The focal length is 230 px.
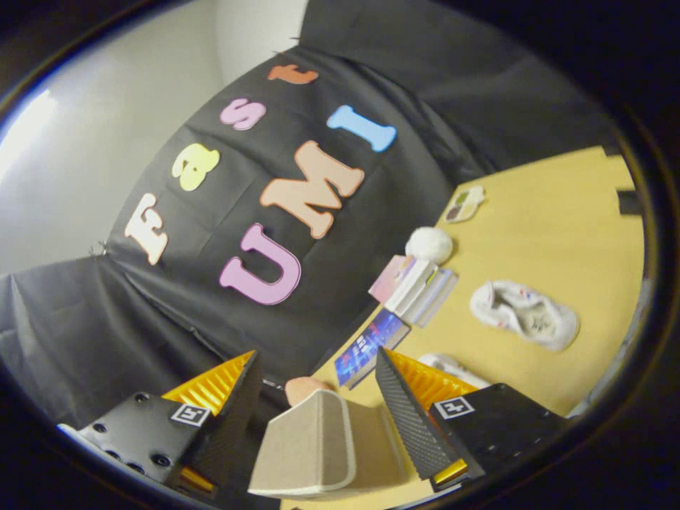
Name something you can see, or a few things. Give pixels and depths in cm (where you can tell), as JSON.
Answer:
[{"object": "dark-covered book", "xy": [370, 347], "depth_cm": 59.7}, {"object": "yellow table", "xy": [554, 219]}, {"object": "beige fabric-covered panel", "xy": [314, 446]}]

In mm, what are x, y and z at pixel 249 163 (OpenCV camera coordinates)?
(-373, -449, 865)

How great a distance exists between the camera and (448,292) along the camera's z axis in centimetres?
53.9

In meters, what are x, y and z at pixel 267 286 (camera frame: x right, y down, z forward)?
(-0.295, 0.147, 0.906)

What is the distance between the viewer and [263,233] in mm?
889

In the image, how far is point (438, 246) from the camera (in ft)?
1.988

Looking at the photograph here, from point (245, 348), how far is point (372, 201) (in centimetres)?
91.3

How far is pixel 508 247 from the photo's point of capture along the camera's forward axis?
1.498 ft

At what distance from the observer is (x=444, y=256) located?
1.974 feet

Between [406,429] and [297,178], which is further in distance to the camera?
[297,178]

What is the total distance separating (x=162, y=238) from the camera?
848 mm

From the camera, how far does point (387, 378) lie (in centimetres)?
11.8

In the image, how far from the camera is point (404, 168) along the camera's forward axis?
921mm

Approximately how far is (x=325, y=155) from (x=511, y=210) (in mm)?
741

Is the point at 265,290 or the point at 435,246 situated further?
the point at 265,290

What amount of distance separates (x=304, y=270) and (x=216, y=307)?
438 mm

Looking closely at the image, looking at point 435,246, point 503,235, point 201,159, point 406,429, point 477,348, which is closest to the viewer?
point 406,429

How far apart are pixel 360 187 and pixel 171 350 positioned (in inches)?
44.85
